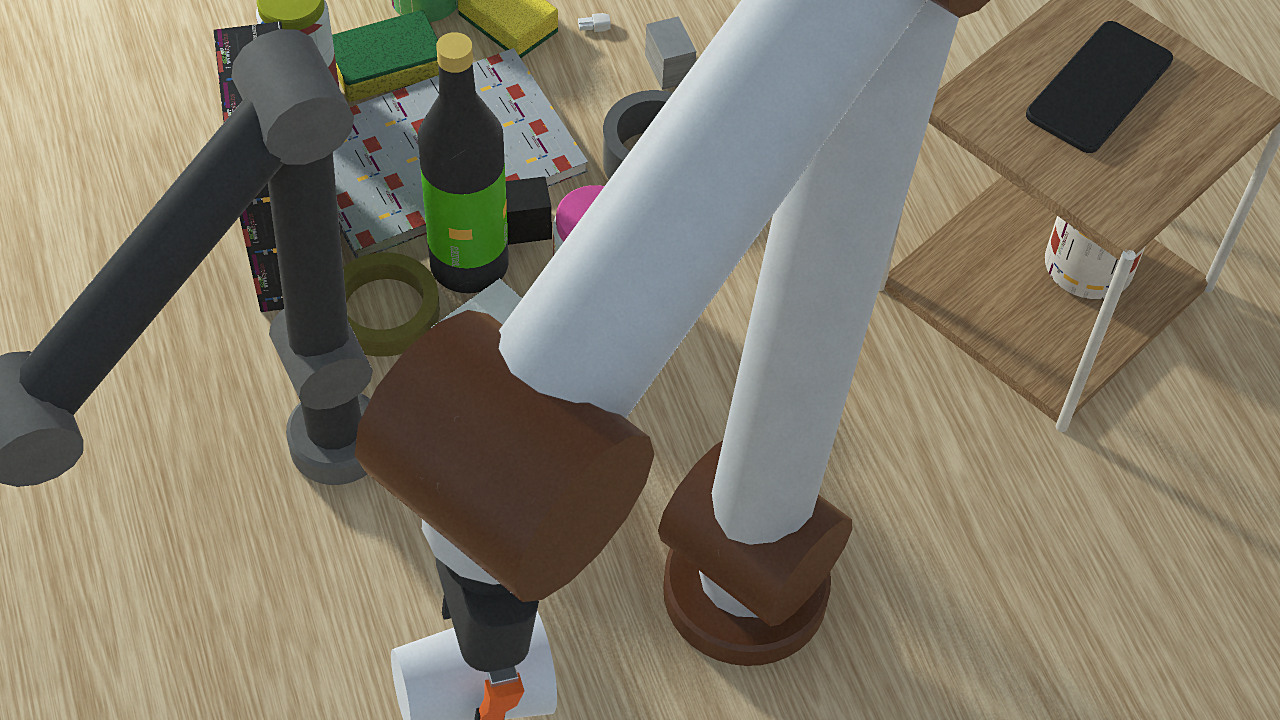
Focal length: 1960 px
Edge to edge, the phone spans 0.2 ft.
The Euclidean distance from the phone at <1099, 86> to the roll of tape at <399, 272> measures 2.2 ft.
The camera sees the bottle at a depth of 5.7 ft.
